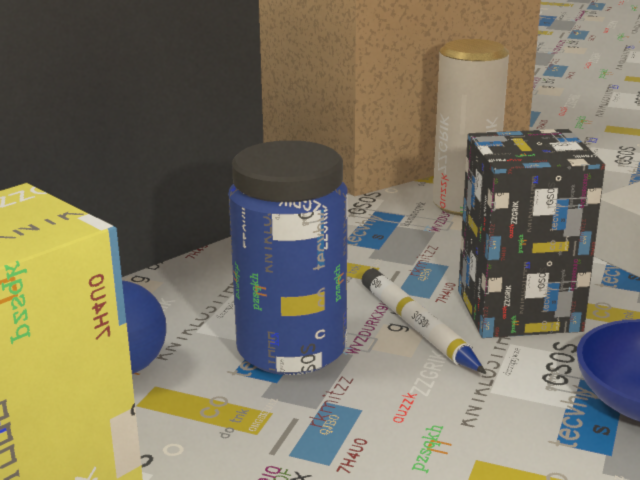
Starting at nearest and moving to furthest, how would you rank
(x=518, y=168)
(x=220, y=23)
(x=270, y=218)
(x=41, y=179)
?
(x=270, y=218), (x=518, y=168), (x=41, y=179), (x=220, y=23)

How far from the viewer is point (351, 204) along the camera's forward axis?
81.8 centimetres

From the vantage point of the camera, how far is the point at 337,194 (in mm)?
552

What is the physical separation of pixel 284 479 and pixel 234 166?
173 mm

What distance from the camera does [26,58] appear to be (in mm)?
599

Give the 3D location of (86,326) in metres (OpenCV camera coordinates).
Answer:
(-0.089, 0.033, 0.374)

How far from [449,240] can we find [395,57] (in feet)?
0.533

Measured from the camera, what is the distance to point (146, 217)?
70.1cm

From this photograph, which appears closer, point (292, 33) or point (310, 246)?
point (310, 246)

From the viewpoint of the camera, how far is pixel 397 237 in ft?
2.492

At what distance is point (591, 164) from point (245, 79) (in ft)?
0.885

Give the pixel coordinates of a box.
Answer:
[528, 231]

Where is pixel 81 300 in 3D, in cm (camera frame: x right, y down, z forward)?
(-9.0, 2.3, 36.9)

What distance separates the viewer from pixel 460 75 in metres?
0.744

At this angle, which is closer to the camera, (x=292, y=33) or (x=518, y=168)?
(x=518, y=168)

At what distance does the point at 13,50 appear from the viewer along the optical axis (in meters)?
0.592

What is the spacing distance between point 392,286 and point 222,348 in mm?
123

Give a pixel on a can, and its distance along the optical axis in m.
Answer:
(465, 110), 0.754 m

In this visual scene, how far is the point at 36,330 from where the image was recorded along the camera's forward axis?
0.358 metres
